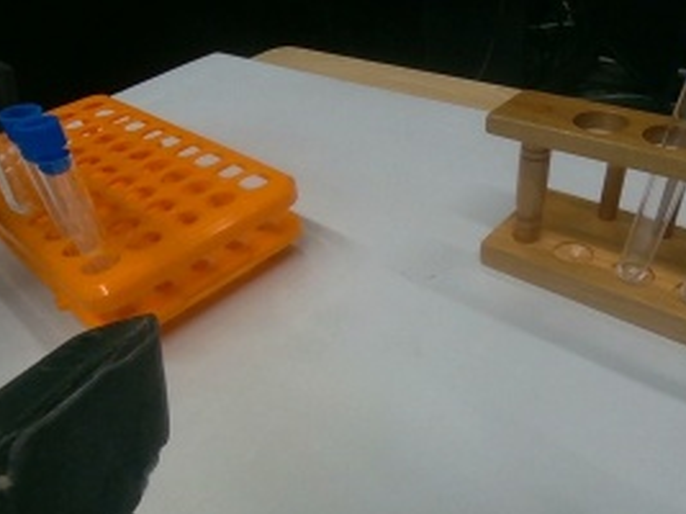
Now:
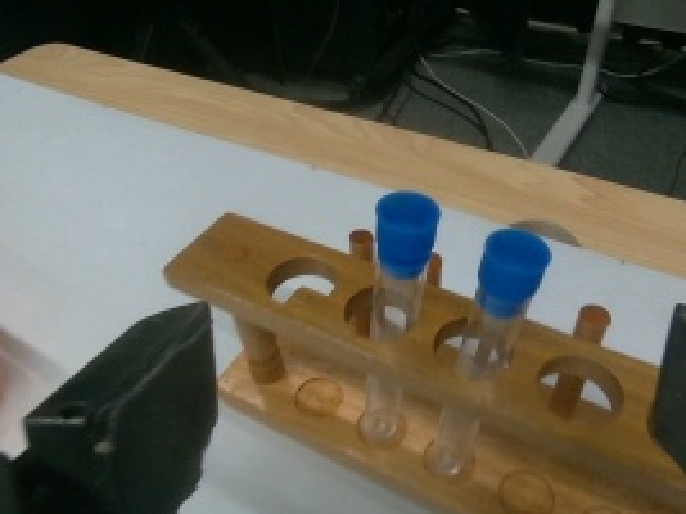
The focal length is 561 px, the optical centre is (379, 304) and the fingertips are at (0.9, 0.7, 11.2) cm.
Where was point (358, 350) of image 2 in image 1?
[660, 154]
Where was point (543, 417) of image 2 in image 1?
out of view
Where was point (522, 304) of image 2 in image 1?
out of view
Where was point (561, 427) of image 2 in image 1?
out of view
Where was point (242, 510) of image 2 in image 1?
[509, 328]
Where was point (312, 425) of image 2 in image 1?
[571, 269]
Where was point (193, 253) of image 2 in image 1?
[509, 107]
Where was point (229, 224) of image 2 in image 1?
[529, 95]
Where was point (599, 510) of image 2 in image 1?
out of view
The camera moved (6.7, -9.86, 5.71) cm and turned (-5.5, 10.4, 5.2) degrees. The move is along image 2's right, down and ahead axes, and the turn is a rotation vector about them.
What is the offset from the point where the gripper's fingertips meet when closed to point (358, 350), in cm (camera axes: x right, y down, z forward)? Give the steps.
Match in image 1: (660, 154)
Lens distortion: small
Corrected for the turn = (660, 154) rotated by (5.5, -10.4, -5.2) degrees = (533, 87)
Parallax in y = 87 - 350 = -263 px
Pixels from centre = 87 - 304 = -217 px
Depth = (focal length * move down - pixels from centre * move ahead) / parallax = (561 * (-9.86) - (-217) * 5.71) / (-263) = (-5531.46 - (-1239.07)) / (-263) = -4292.39 / (-263) = 16.3 cm
Right of the camera = (x - centre x) * depth / focal length = (358 - 379) * 16.3 / 561 = -0.6 cm
Down from the camera = (y - centre y) * depth / focal length = (350 - 304) * 16.3 / 561 = 1.3 cm
Offset = (right, down, depth) - fingertips = (-0.6, 1.3, 16.3) - (0.9, 0.7, 11.2) = (-1.5, 0.6, 5.1) cm
If I closed now, would that point be between the fingertips? no
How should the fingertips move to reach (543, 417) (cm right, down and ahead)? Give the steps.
Match in image 1: out of view, so can't triangulate
Depth by eye: about 14.6 cm
Right of the camera = (x - centre x) * depth / focal length = (543 - 379) * 14.6 / 561 = 4.3 cm
Down from the camera = (y - centre y) * depth / focal length = (417 - 304) * 14.6 / 561 = 2.9 cm
Offset = (right, down, depth) - fingertips = (4.3, 2.9, 14.6) - (0.9, 0.7, 11.2) = (3.4, 2.2, 3.4) cm
If I closed now, would that point be between the fingertips? no
